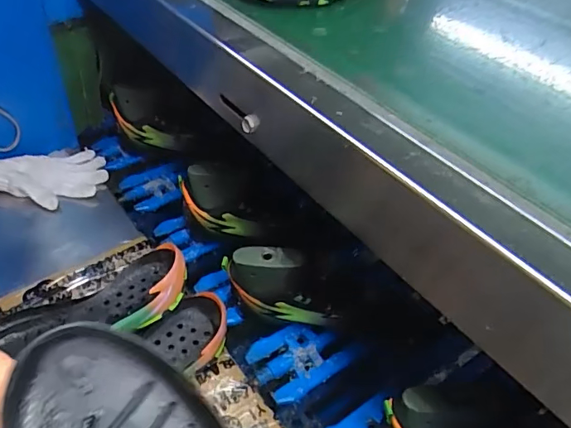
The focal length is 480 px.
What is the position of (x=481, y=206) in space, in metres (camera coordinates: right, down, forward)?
(0.117, -0.004, 0.316)

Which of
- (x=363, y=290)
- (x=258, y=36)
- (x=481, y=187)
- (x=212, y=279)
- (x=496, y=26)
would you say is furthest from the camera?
(x=212, y=279)

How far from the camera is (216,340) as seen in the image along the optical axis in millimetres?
623

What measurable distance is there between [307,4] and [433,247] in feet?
1.154

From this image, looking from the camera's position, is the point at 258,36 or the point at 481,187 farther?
the point at 258,36

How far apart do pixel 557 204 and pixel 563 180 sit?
1.09 inches

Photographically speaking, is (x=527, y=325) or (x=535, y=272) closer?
(x=535, y=272)

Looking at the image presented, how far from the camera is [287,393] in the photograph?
65.2 cm

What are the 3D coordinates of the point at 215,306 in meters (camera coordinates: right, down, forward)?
(-0.093, 0.122, 0.628)

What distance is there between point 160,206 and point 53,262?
0.220m

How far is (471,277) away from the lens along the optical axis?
68.2 centimetres

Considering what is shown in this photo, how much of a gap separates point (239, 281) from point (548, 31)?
44.8 cm

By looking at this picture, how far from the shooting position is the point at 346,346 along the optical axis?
709mm

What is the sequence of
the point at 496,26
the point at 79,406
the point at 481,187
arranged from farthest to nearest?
the point at 496,26, the point at 481,187, the point at 79,406

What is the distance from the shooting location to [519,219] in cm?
31.2

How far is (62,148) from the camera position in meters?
0.870

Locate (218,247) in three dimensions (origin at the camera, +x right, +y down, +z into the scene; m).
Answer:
(-0.115, 0.056, 0.805)

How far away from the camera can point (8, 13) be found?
676 millimetres

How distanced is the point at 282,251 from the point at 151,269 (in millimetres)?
180

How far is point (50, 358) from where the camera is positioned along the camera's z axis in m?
0.244

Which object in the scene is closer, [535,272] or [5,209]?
[535,272]

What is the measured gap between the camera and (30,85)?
2.539 feet

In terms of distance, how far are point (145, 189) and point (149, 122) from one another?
0.132 metres
